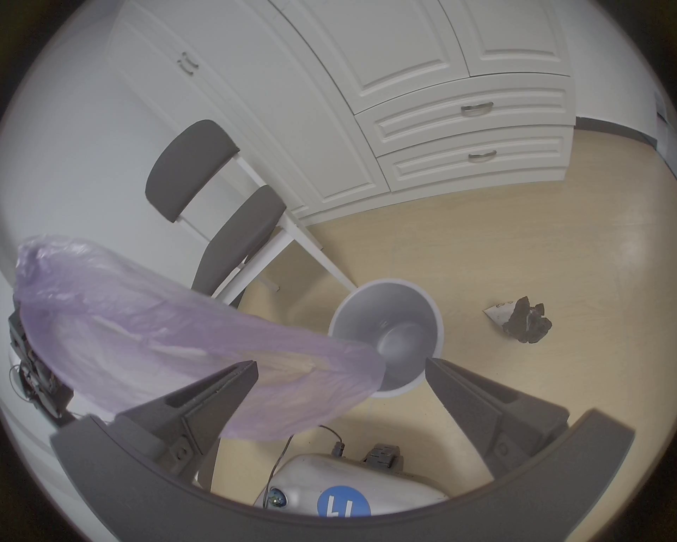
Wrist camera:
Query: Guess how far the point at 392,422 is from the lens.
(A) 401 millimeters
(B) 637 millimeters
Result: (A) 401 millimeters
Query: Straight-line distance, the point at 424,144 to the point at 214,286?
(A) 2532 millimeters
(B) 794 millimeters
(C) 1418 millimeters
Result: (B) 794 millimeters
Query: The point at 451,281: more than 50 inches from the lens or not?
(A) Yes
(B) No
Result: (B) No
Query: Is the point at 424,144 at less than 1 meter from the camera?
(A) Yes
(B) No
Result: (A) Yes
